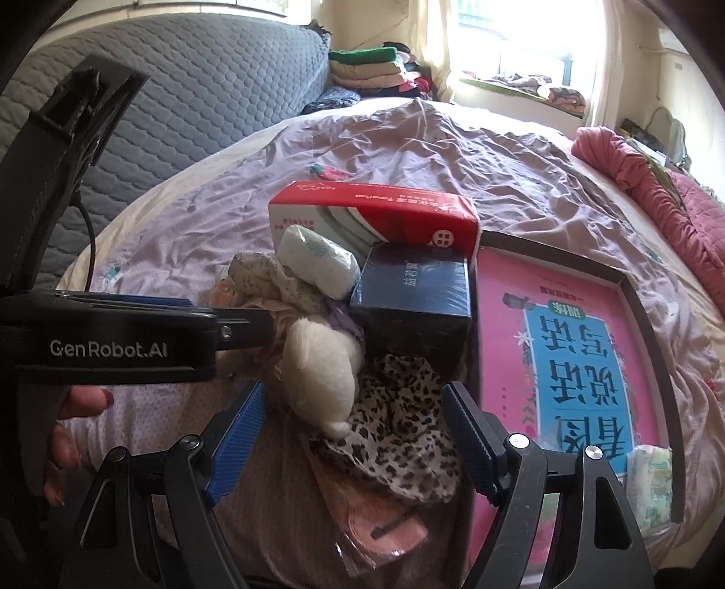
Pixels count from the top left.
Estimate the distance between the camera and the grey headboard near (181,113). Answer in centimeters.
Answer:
49 cm
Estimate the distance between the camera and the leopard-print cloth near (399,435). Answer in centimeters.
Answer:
15 cm
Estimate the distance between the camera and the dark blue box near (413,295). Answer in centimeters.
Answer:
17 cm
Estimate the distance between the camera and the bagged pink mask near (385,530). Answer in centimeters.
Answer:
11 cm
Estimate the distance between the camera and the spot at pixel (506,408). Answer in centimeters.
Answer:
17 cm
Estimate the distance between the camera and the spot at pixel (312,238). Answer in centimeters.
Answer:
16 cm
